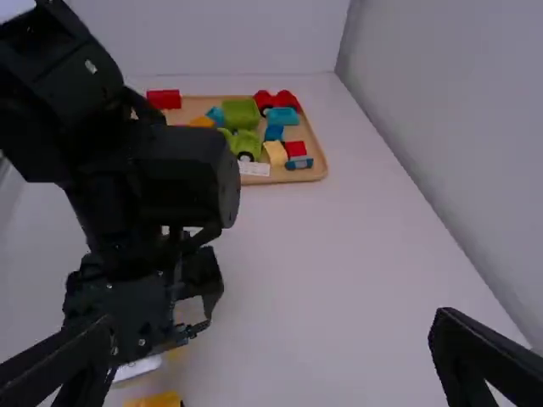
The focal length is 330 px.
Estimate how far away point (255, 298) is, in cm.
40.7
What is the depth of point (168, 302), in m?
0.26
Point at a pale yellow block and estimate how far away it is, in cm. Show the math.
Position in the image: (276, 152)
Edge pixels: (272, 141), (281, 165)
Size in the image = sqrt((281 - 272)**2 + (165 - 141)**2) = 26 px
Actual size ~ 4.7 cm
Depth = focal length * actual size / size in the image = 330 * 4.7 / 26 = 59.7 cm
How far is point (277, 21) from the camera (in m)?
0.74
